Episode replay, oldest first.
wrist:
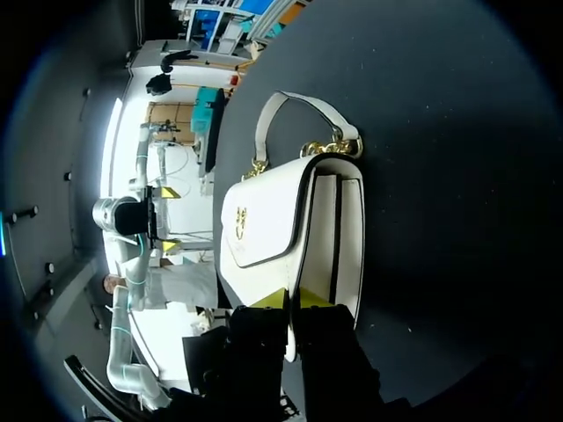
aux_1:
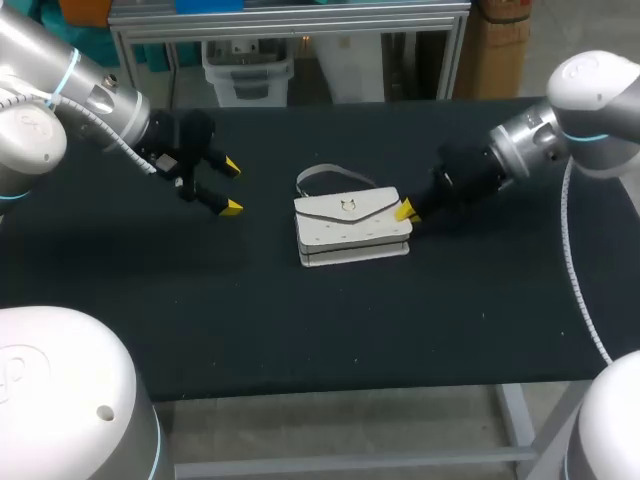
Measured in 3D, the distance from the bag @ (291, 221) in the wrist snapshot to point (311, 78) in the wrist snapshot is 0.171 meters.
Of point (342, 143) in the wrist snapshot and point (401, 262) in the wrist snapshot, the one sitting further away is point (342, 143) in the wrist snapshot.
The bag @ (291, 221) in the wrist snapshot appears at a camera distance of 0.099 meters.
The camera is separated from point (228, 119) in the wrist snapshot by 0.562 meters.
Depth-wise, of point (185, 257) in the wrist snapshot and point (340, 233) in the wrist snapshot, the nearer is point (340, 233) in the wrist snapshot.
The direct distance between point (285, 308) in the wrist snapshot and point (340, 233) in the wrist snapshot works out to 0.058 meters.
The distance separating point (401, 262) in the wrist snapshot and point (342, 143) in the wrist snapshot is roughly 0.090 meters.
